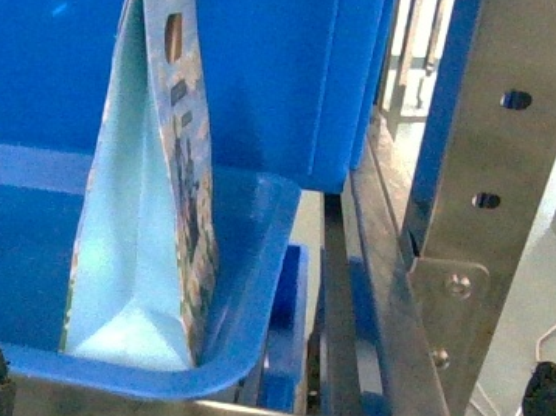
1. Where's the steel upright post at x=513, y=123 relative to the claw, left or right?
Right, I think.
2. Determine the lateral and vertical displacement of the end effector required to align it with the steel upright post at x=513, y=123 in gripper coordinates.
The gripper should go 118 mm to the right and 26 mm down.
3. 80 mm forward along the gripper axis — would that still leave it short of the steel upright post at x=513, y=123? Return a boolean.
true
